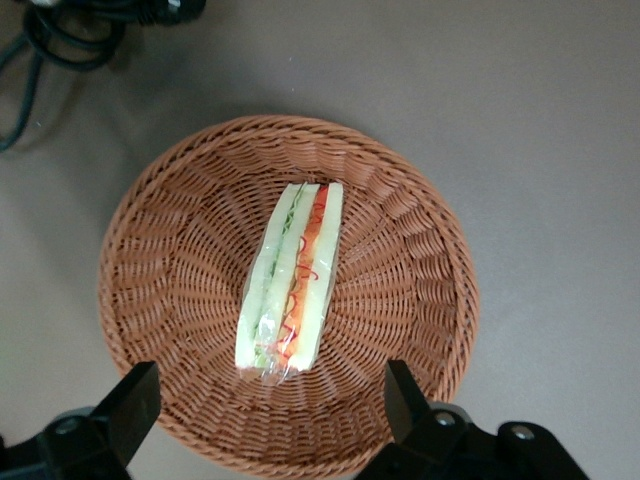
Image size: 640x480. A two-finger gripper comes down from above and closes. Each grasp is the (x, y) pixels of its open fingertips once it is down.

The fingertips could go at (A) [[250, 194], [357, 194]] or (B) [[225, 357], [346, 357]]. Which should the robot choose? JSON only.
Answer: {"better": "B", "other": "slips"}

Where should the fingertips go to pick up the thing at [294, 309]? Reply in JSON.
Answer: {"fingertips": [[215, 318], [352, 331]]}

